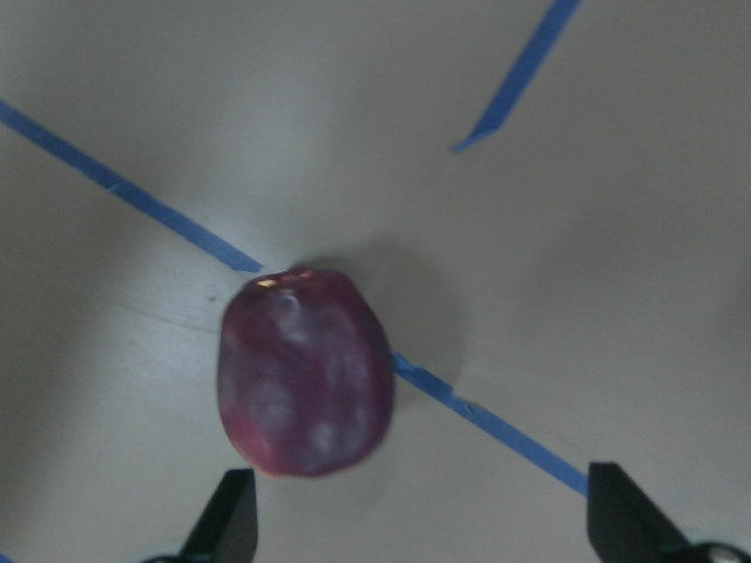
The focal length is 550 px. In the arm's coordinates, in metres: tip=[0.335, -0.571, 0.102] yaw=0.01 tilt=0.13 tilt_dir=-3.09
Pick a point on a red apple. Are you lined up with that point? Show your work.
Red apple: pixel (306, 375)
Where the gripper would land: (431, 374)
Error right in the picture ~ -0.047 m
Error up in the picture ~ 0.015 m
Picture right, in the arm's axes = (cos(yaw), sin(yaw)) = (cos(0.01), sin(0.01)) = (1.000, 0.010)
Picture up, in the arm's axes = (-sin(yaw), cos(yaw)) = (-0.010, 1.000)
Move = error right * picture right + error up * picture up = -0.047 * (1.000, 0.010) + 0.015 * (-0.010, 1.000) = (-0.047, 0.015) m
Goal = tip + move = (0.335, -0.571) + (-0.047, 0.015) = (0.288, -0.556) m
Distance to move = sqrt((-0.047)**2 + 0.015**2) = 0.049 m
Lined up (within 0.02 m)? 0.049 >= 0.02, so no
